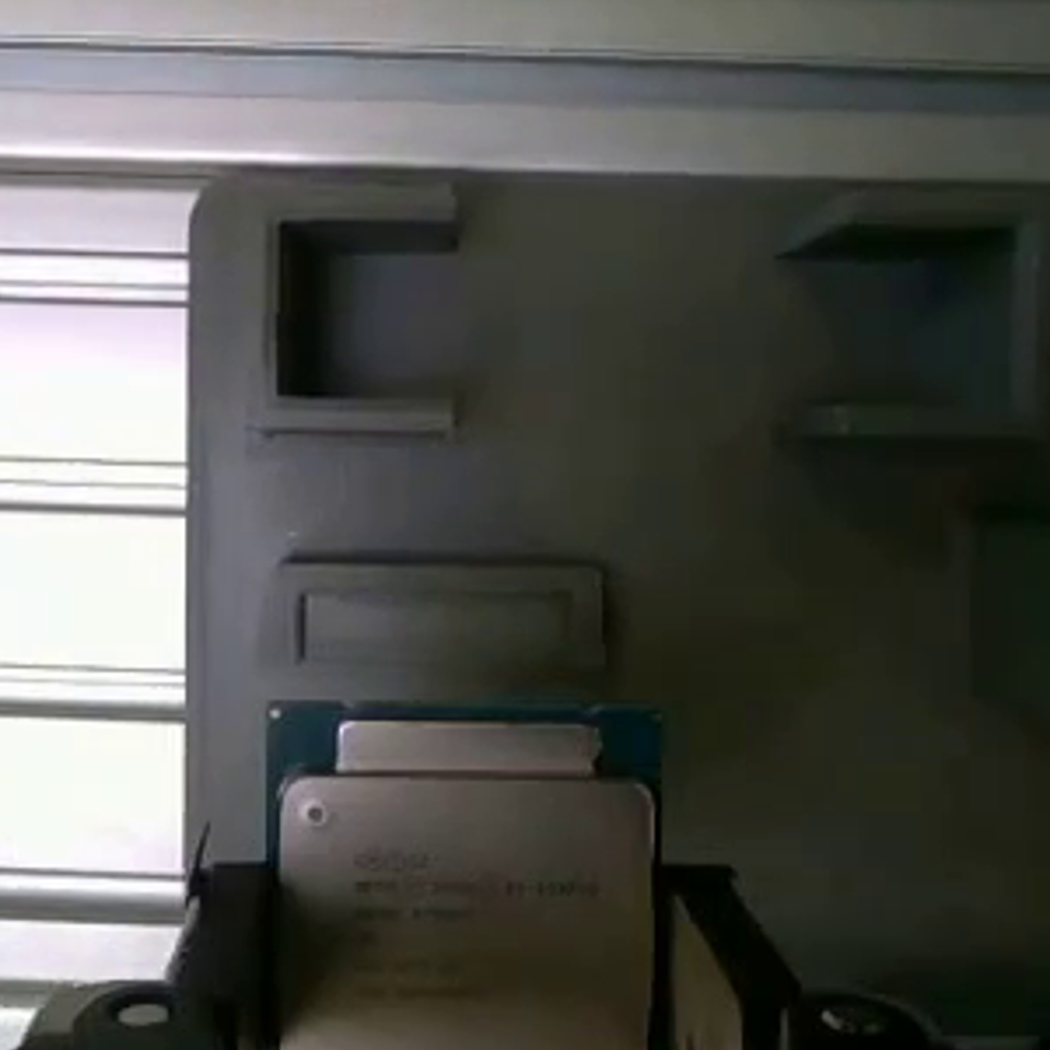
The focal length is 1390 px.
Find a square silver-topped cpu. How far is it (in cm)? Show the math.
Position in the image: (467, 939)
Edge pixels: (281, 941), (652, 941)
Apparent size = 652 - 281 = 371 px
Real size ≈ 4.2 cm
Distance from the camera = focal length × real size / apparent size = 1390 × 4.2 / 371 = 15.7 cm
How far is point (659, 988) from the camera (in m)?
0.156
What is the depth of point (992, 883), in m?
0.256
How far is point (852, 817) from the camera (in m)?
0.256
